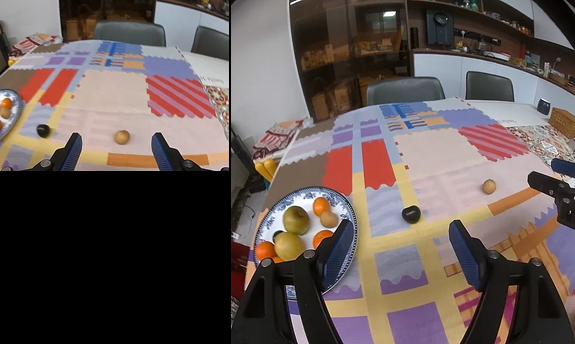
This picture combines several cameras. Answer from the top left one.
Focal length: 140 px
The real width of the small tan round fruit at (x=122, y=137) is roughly 0.03 m.
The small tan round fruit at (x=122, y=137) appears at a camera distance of 0.24 m.
